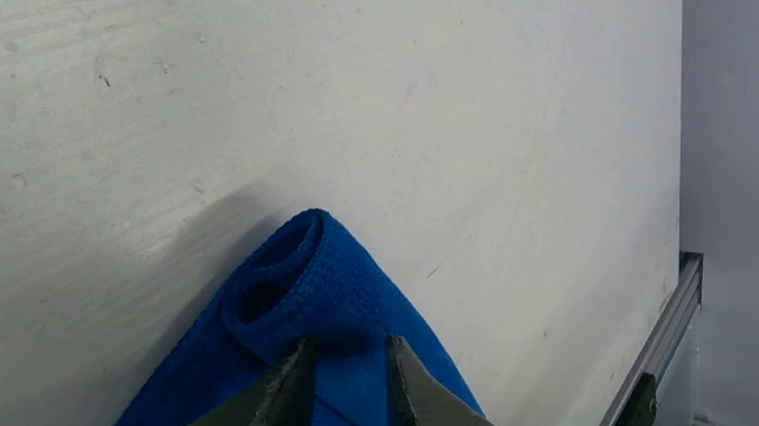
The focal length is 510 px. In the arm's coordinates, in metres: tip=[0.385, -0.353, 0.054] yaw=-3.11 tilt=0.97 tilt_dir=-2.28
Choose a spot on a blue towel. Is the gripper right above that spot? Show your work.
Blue towel: pixel (311, 284)
Where the gripper would land: (346, 338)
Offset right in the picture ≈ -0.012 m
Offset up in the picture ≈ 0.018 m
Picture right, in the arm's axes = (cos(yaw), sin(yaw)) = (cos(-3.11), sin(-3.11)) = (-1.000, -0.032)
Picture up, in the arm's axes = (-sin(yaw), cos(yaw)) = (0.032, -1.000)
Move = offset right * picture right + offset up * picture up = -0.012 * (-1.000, -0.032) + 0.018 * (0.032, -1.000) = (0.013, -0.018) m
Target = tip + move = (0.385, -0.353) + (0.013, -0.018) = (0.398, -0.371) m
Distance to move = sqrt(0.013^2 + (-0.018)^2) = 0.022 m
Lined up (within 0.02 m)? 0.022 >= 0.02, so no
